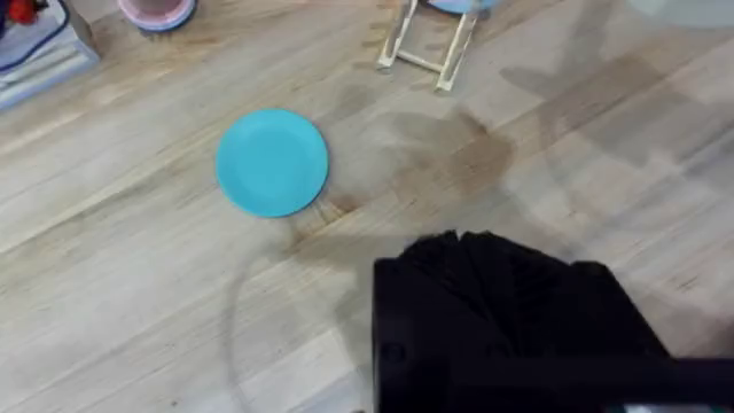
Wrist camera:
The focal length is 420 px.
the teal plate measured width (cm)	11.7
